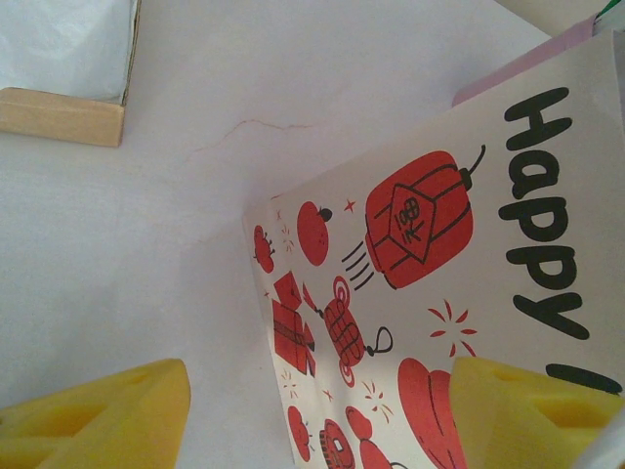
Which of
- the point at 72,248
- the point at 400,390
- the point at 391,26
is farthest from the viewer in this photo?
the point at 391,26

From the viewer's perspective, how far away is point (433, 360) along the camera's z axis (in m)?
0.15

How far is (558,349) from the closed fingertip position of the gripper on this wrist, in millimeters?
69

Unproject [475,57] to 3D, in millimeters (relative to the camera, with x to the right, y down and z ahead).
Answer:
(218, -238, 513)

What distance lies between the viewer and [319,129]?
0.37m

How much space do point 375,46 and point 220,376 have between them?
14.61 inches

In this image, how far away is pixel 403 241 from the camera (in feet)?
0.50

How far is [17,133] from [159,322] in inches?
6.07

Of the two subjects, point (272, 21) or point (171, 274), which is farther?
point (272, 21)

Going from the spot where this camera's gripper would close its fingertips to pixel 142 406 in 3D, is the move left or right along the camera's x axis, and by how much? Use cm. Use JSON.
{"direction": "left", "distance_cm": 3.4}

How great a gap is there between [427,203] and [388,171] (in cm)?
2.4

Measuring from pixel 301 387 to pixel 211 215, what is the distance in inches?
5.78

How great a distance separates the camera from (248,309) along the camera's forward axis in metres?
0.31

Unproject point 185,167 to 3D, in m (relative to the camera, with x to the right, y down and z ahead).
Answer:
(-0.100, -0.052, 0.301)

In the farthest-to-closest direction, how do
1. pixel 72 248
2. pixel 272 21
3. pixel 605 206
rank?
pixel 272 21
pixel 72 248
pixel 605 206

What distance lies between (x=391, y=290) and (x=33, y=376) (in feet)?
0.75

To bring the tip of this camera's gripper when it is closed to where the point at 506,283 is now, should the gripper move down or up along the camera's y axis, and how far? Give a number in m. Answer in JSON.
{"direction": "up", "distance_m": 0.020}

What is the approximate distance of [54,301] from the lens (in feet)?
0.81

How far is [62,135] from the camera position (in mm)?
251

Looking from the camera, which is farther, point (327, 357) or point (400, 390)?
point (327, 357)

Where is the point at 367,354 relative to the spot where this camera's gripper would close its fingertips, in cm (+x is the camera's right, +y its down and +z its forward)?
(2.5, 2.3, 9.3)

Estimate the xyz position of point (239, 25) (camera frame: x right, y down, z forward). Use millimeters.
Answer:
(-66, -188, 344)

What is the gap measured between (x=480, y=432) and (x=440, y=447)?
8.8 cm

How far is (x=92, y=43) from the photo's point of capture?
25.5cm

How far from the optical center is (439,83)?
1.541ft

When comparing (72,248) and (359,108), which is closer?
(72,248)

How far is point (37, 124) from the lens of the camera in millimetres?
236
